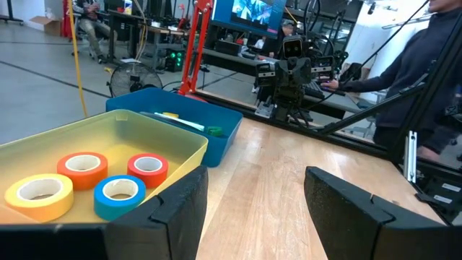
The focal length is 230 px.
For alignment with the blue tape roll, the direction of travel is left.
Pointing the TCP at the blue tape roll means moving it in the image down.
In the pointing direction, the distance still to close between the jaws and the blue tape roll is 0.169 m.
